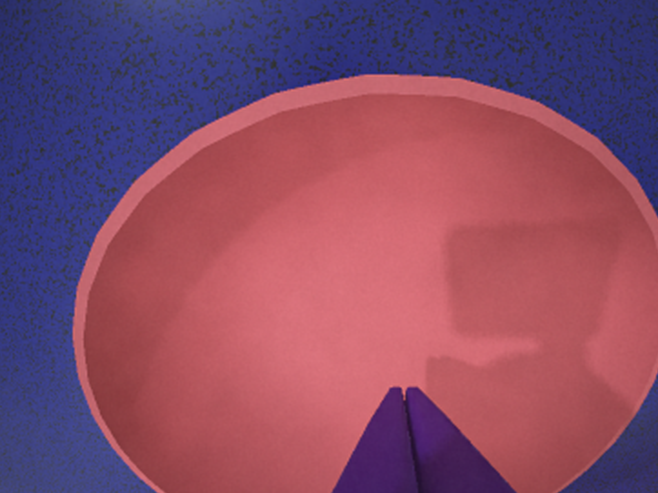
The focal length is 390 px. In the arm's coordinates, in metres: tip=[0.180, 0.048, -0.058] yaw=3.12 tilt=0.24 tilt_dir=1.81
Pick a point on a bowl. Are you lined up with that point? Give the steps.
Bowl: pixel (368, 293)
Where the gripper would land: (384, 327)
Gap right in the picture ≈ -0.006 m
Gap up in the picture ≈ 0.012 m
Picture right, in the arm's axes = (cos(yaw), sin(yaw)) = (cos(3.12), sin(3.12)) = (-1.000, 0.022)
Picture up, in the arm's axes = (-sin(yaw), cos(yaw)) = (-0.022, -1.000)
Move = gap right · picture right + gap up · picture up = -0.006 · (-1.000, 0.022) + 0.012 · (-0.022, -1.000) = (0.006, -0.012) m
Target = tip + move = (0.180, 0.048) + (0.006, -0.012) = (0.186, 0.036) m
Distance to move = √(0.006² + (-0.012)²) = 0.013 m
Lined up (within 0.02 m)? 0.013 < 0.02, so yes
